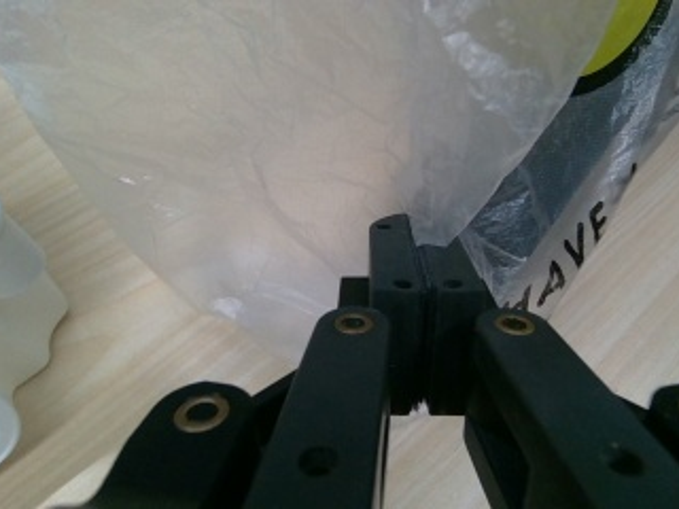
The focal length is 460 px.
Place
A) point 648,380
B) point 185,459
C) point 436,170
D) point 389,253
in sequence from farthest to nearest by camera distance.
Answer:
point 648,380 > point 436,170 > point 389,253 > point 185,459

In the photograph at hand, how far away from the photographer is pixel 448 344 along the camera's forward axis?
0.267 ft

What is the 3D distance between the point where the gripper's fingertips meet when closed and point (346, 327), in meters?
0.041

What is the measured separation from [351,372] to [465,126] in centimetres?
9.3

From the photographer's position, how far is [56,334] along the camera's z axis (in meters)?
0.183

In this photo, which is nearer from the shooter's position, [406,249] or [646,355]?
[406,249]

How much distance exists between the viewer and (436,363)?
0.270ft

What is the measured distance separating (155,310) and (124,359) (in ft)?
0.070

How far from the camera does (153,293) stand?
19.3 centimetres

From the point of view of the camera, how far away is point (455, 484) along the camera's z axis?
0.510 feet

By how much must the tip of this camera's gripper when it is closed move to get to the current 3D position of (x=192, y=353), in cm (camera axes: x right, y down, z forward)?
(-7.5, 3.1, 6.9)

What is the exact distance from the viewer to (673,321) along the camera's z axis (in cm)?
18.6

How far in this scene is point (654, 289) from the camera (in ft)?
0.638

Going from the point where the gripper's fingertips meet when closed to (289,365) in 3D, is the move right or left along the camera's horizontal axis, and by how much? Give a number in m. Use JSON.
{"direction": "left", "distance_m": 0.038}

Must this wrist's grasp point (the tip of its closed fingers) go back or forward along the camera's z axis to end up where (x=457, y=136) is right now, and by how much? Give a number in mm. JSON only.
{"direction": "forward", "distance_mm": 20}

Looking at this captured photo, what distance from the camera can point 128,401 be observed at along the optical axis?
17.0 centimetres

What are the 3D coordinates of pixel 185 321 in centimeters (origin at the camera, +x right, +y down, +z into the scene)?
(-6.0, 2.6, 18.7)

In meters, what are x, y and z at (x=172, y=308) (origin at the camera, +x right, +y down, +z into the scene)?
(-0.066, 0.022, 0.189)

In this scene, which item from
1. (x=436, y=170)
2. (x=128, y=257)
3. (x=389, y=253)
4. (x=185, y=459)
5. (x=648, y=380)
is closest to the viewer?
(x=185, y=459)

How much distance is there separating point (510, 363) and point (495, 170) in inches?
3.07

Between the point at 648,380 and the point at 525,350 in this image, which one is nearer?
the point at 525,350

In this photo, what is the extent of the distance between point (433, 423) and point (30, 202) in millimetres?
198

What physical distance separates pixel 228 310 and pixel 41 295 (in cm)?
6.4

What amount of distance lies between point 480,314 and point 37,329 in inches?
6.23

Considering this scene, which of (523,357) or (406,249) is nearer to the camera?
(523,357)

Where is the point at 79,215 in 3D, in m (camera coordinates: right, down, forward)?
(-0.115, -0.017, 0.212)

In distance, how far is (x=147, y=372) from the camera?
0.176m
